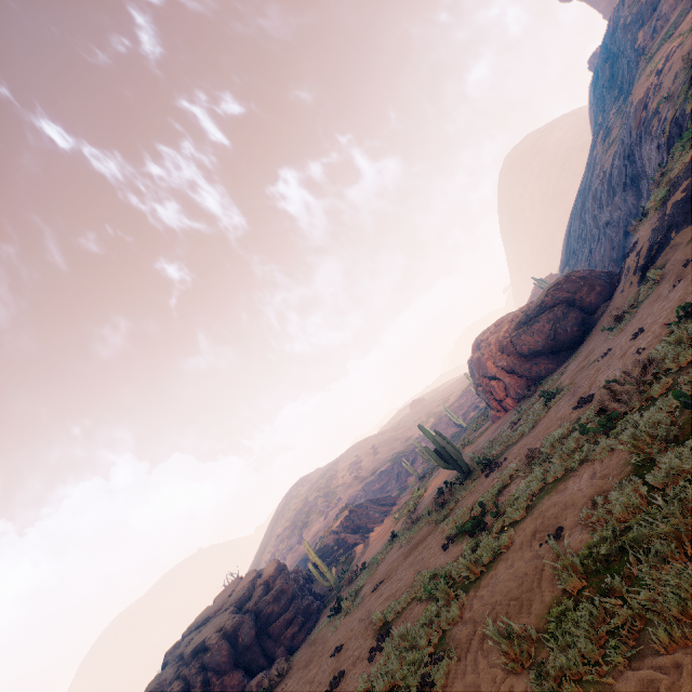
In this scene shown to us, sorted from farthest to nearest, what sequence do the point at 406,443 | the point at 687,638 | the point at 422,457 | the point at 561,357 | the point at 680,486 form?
the point at 406,443
the point at 422,457
the point at 561,357
the point at 680,486
the point at 687,638

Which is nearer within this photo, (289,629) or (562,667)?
(562,667)

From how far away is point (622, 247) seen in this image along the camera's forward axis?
34094mm

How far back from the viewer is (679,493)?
361cm

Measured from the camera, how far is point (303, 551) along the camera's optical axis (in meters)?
58.6

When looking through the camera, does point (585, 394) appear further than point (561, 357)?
No

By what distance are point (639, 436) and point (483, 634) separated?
356cm

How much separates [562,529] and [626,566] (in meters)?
1.83

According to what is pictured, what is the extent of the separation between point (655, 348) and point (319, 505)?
6964 cm

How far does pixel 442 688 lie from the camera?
455 centimetres

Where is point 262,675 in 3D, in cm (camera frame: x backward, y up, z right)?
(-1441, -1372, -349)

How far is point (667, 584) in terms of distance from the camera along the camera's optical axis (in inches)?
118

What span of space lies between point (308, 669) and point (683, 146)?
84.6 feet

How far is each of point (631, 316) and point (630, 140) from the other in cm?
2466

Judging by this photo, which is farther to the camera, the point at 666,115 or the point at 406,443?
the point at 406,443

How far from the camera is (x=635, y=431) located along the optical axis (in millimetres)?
5055

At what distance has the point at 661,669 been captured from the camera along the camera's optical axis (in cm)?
253

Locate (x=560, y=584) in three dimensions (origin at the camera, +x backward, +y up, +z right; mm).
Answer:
(-4211, -2902, 2612)

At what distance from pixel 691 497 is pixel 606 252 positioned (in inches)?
1699

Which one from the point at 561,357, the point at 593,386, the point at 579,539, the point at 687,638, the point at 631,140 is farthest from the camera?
the point at 631,140

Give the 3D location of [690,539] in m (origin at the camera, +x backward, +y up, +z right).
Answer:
(-3.20, -1.79, 3.19)

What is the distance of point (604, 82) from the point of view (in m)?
51.2

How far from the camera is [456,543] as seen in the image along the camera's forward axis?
911 centimetres
